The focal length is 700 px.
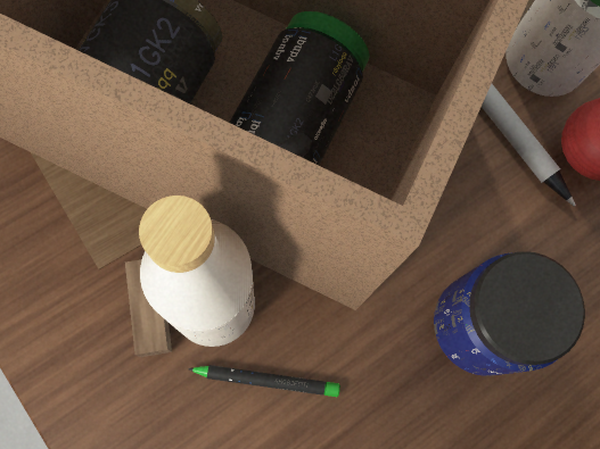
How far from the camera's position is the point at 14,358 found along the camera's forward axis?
0.501 meters

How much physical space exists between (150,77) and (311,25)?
0.120 meters

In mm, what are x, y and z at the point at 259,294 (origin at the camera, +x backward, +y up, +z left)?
(-521, -52, 30)

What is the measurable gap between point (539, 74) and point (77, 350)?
0.404 meters

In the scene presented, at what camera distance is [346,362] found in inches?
20.15

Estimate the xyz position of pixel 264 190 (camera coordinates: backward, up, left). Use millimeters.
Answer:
(-338, 16, 17)

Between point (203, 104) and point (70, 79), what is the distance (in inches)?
9.28

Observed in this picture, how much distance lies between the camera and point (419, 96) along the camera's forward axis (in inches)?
22.10

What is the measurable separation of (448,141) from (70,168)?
31.4 cm

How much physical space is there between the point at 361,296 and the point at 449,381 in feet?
0.357

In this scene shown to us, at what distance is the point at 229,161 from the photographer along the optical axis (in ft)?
1.055

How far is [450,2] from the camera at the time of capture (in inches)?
17.60

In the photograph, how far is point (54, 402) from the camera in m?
0.495

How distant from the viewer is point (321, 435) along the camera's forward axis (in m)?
0.498

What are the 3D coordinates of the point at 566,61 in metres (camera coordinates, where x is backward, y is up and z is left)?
(-0.512, 0.121, -0.198)

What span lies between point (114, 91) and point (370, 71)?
29.2cm

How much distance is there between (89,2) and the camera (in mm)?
543

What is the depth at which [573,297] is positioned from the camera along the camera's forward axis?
16.84 inches
